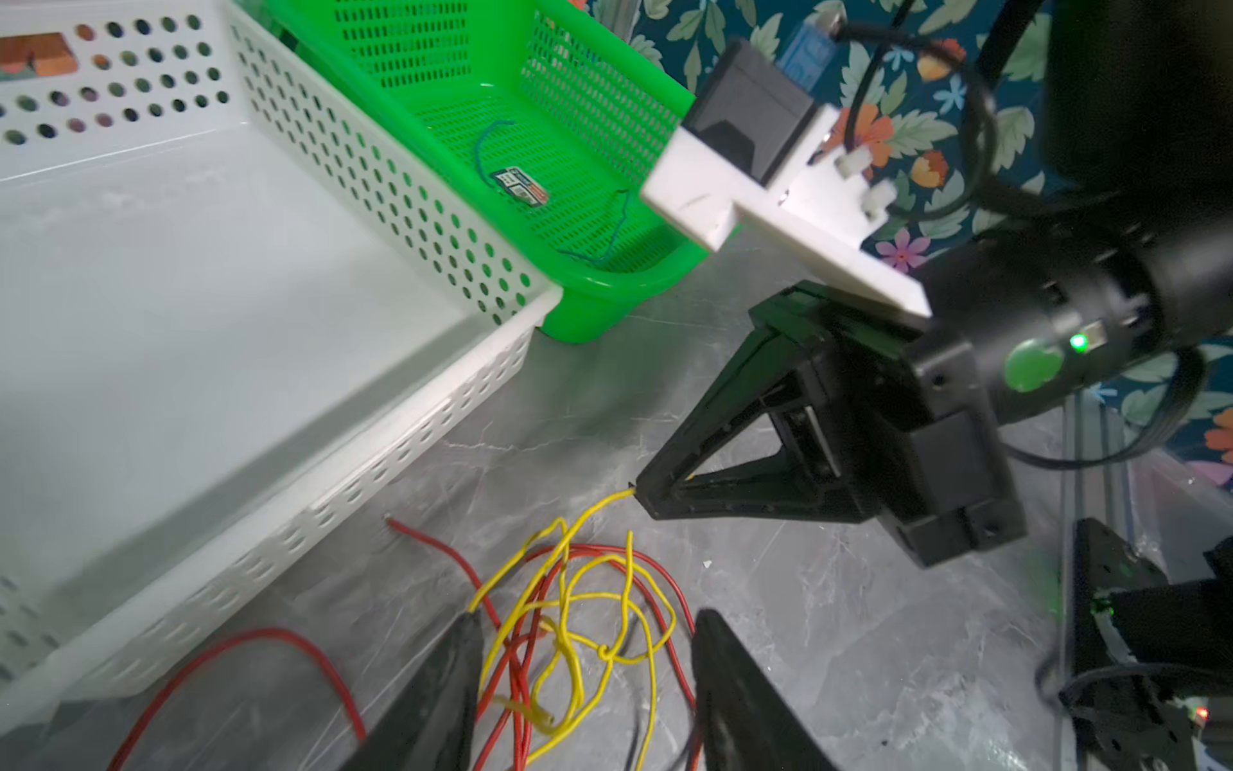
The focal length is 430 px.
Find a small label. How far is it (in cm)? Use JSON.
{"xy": [511, 178], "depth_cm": 41.9}
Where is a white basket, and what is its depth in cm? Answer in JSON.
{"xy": [267, 309], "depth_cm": 27.7}
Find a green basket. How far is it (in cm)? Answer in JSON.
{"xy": [447, 68], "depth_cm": 44.8}
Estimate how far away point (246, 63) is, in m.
0.32
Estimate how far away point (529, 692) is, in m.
0.21
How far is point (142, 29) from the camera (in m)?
0.29
